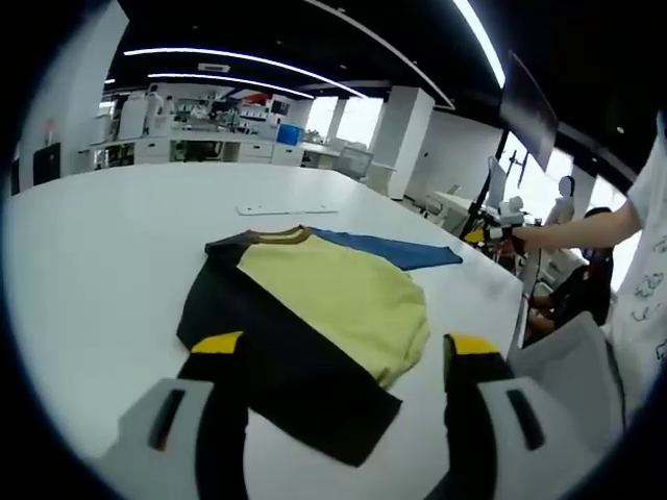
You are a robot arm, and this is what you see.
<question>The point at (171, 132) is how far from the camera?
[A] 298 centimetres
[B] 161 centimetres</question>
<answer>B</answer>
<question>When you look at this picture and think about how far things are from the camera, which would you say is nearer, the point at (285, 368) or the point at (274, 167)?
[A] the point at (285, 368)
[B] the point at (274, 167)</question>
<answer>A</answer>
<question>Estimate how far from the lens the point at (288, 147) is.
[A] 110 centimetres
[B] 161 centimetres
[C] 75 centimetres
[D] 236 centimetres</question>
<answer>D</answer>
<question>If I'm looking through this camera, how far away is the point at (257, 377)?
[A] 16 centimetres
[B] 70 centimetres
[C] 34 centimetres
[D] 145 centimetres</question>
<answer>A</answer>
